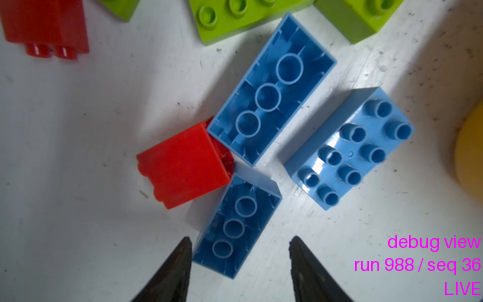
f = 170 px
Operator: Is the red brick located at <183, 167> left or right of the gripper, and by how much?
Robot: That's 28mm left.
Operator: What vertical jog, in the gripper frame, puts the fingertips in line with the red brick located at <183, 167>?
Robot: Approximately 40mm up.
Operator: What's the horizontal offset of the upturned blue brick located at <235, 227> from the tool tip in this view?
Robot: 2mm left, approximately.
